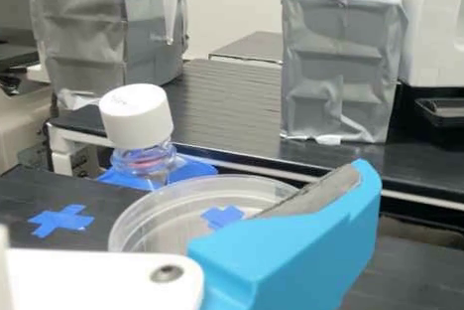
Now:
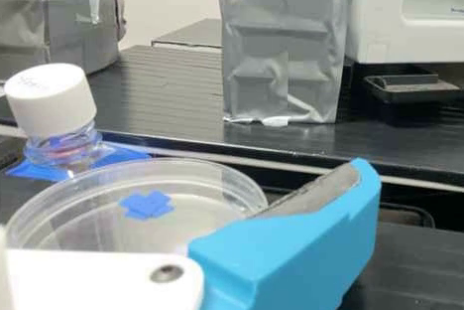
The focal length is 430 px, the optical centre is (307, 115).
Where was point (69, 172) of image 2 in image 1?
[149, 181]
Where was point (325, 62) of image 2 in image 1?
[378, 85]
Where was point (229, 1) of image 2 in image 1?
[291, 27]
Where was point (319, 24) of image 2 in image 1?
[374, 50]
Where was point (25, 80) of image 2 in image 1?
[117, 99]
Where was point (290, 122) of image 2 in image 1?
[342, 141]
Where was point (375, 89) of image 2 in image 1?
[425, 112]
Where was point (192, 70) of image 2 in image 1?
[248, 84]
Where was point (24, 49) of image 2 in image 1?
[104, 64]
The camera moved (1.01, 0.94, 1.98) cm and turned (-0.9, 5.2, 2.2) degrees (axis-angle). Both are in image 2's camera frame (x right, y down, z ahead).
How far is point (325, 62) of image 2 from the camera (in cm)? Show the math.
Same point in image 1: (378, 85)
Lens distortion: small
Corrected for the turn = (378, 85) rotated by (0.9, -5.2, -2.2) degrees = (337, 77)
Disparity in y = 77 − 62 = 15 px
Pixels from centre = 77 − 115 = -38 px
Depth = (focal length × move down − pixels from centre × move ahead) ÷ disparity = (430 × 0.94 − (-38) × 1.98) ÷ 15 = (404.2 − (-75.24)) ÷ 15 = 479.44 ÷ 15 = 32.0 cm
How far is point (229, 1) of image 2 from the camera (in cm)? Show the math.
Same point in image 1: (291, 27)
Lens distortion: small
Corrected for the turn = (291, 27) rotated by (0.9, -5.2, -2.2) degrees = (248, 21)
Disparity in y = 21 − 1 = 20 px
Pixels from centre = 21 − 115 = -94 px
Depth = (focal length × move down − pixels from centre × move ahead) ÷ disparity = (430 × 0.94 − (-94) × 1.98) ÷ 20 = (404.2 − (-186.12)) ÷ 20 = 590.32 ÷ 20 = 29.5 cm
